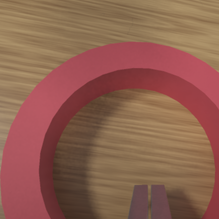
quick q: the spot at pixel (206, 124) under 0.2m from the cam?

Yes

Would the spot at pixel (26, 43) be farther from the viewpoint than the spot at pixel (148, 74)?

Yes

Range to the spot at pixel (141, 129) (m)? Leave out the unit.

0.124

Find which of the spot at pixel (209, 71) and the spot at pixel (119, 36) lies farther from the camera.

spot at pixel (119, 36)

What's the camera depth reading for the spot at pixel (189, 216) (m)? Leave out the unit.

0.113

Straight-line distance, the spot at pixel (206, 124) to the spot at pixel (148, 74) (m)? Leave out the unit.

0.038

How far is the spot at pixel (141, 129) to the spot at pixel (189, 216) (m)? Leave out the unit.

0.045

